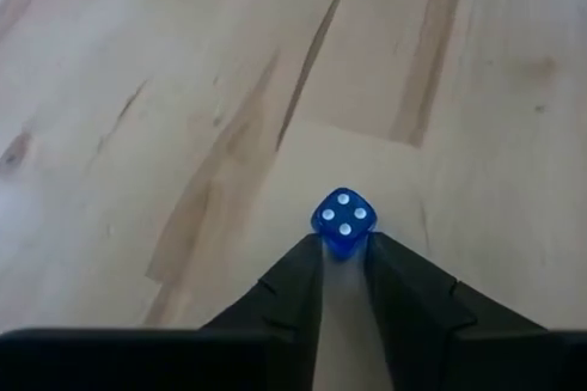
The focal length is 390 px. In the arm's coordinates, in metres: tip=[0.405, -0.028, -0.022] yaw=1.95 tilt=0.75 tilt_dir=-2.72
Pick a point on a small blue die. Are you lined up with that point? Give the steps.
Small blue die: at (343, 220)
Where the gripper would land if lowered straight down: (347, 246)
Gap right in the image ~ -0.001 m
Gap up in the image ~ 0.004 m
Image right, in the arm's axes = (cos(yaw), sin(yaw)) = (cos(1.95), sin(1.95)) = (-0.370, 0.929)
Image up, in the arm's axes = (-sin(yaw), cos(yaw)) = (-0.929, -0.370)
Move = gap right * image right + gap up * image up = -0.001 * (-0.370, 0.929) + 0.004 * (-0.929, -0.370) = (-0.003, -0.002) m
New position = tip + move = (0.405, -0.028) + (-0.003, -0.002) = (0.402, -0.030) m
Length of the move = sqrt((-0.003)**2 + (-0.002)**2) = 0.004 m
Lined up (within 0.02 m)? 0.004 < 0.02, so yes
